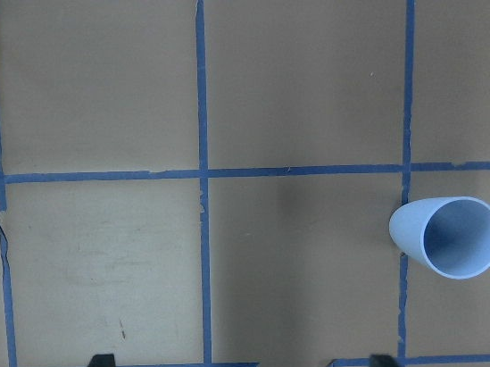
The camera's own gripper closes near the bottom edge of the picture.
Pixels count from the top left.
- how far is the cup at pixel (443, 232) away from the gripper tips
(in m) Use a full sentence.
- Distance from the claw tips to the cup at pixel (443, 232) is estimated at 0.415 m.
